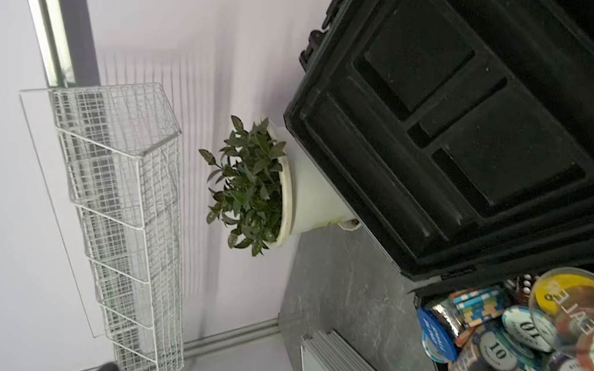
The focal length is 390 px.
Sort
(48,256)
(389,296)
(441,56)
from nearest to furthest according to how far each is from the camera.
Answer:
(441,56) < (389,296) < (48,256)

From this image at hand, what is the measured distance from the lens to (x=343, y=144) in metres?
0.40

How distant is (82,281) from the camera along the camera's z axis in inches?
28.54

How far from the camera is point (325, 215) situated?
1.703 feet

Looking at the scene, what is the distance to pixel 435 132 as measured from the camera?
31.9 cm

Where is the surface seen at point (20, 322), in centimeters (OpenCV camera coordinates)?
(-52.0, 23.7, 74.2)

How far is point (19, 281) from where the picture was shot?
673 millimetres

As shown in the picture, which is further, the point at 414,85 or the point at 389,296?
the point at 389,296

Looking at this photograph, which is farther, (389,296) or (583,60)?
(389,296)

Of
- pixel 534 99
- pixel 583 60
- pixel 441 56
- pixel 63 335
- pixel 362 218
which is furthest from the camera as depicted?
pixel 63 335

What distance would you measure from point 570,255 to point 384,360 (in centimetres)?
39.5

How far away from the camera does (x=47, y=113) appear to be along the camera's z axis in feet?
1.60

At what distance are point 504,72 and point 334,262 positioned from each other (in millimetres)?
489

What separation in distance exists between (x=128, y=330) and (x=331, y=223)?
0.51m

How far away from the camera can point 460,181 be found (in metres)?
0.33

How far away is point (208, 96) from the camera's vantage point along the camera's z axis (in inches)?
22.80

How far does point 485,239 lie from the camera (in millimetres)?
318

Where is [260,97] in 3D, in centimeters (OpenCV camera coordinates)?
(-5.7, -13.1, 60.8)

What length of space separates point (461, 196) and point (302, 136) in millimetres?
160

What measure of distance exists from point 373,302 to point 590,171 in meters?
0.39

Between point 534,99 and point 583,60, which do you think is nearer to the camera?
point 583,60

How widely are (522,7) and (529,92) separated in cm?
5.2

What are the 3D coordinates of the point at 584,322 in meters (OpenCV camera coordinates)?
(0.170, 0.075, 0.239)
